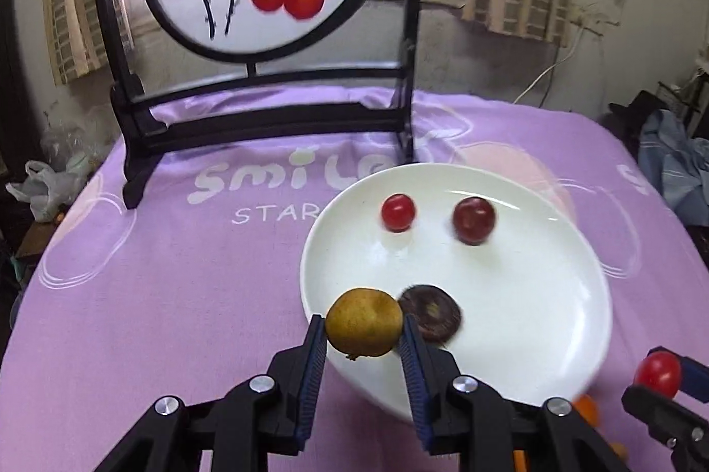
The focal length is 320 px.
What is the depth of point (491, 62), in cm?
84.2
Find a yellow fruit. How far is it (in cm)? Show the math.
Location: (365, 322)
Opposite edges: (325, 323), (402, 323)
Span in the image = 402 - 325 = 77 px
Actual span ≈ 2.8 cm
Depth = focal length × actual span / span in the image = 320 × 2.8 / 77 = 11.6 cm
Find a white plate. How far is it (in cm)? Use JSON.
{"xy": [530, 293], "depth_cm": 24.2}
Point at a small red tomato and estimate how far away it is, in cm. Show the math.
Location: (399, 207)
Opposite edges: (393, 194), (403, 231)
Span in the image = √((403 - 393)² + (231 - 194)²) = 38 px
Actual span ≈ 3.3 cm
Depth = focal length × actual span / span in the image = 320 × 3.3 / 38 = 27.8 cm
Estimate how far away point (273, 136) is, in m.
0.353
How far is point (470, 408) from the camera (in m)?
0.068
